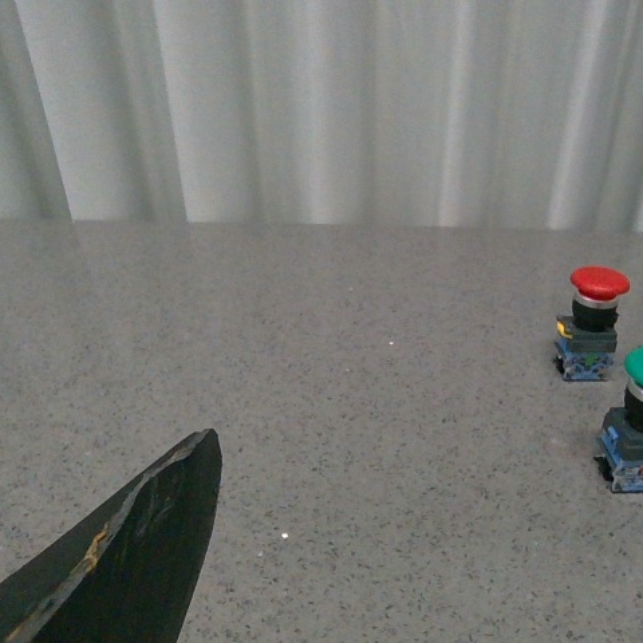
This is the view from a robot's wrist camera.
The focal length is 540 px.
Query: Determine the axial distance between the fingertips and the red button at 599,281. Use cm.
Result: 24.4 centimetres.
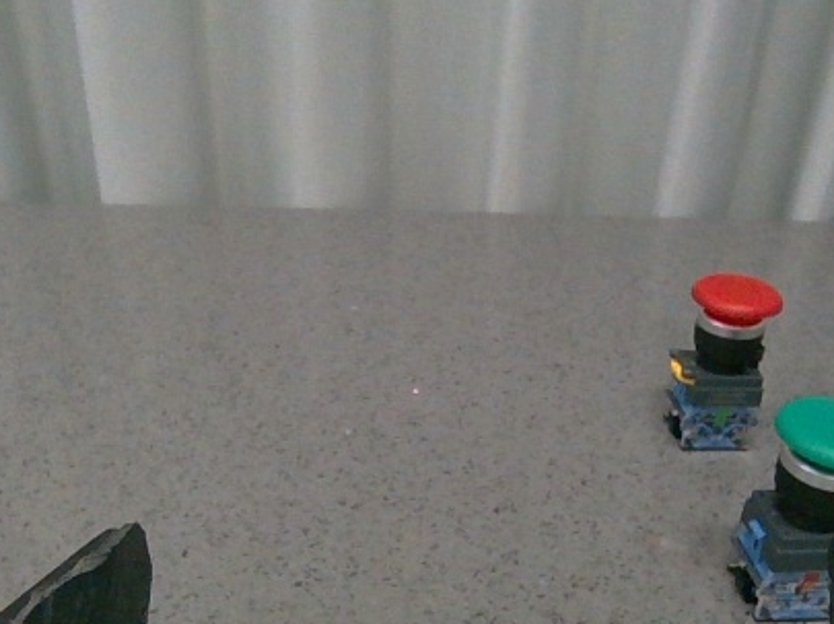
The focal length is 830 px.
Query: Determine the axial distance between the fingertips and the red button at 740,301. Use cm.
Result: 24.2 centimetres.
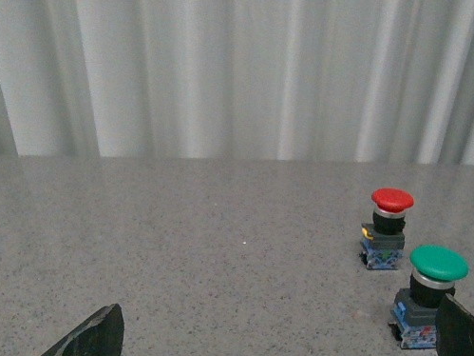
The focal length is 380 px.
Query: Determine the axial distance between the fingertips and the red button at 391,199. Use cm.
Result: 24.3 centimetres.
